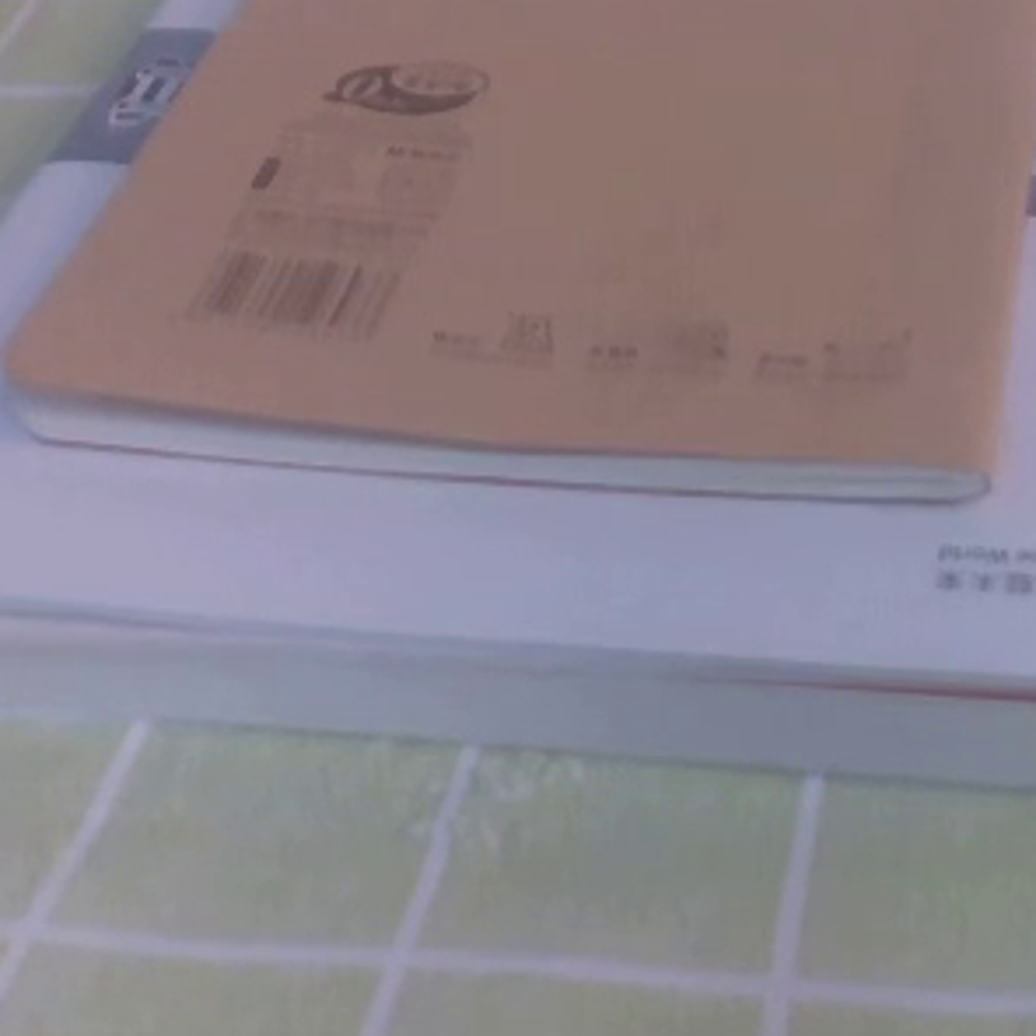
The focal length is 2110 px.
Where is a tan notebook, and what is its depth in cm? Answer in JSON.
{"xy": [600, 155], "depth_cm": 32.7}
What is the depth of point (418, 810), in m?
0.273
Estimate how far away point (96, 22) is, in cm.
42.1
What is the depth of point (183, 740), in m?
0.284
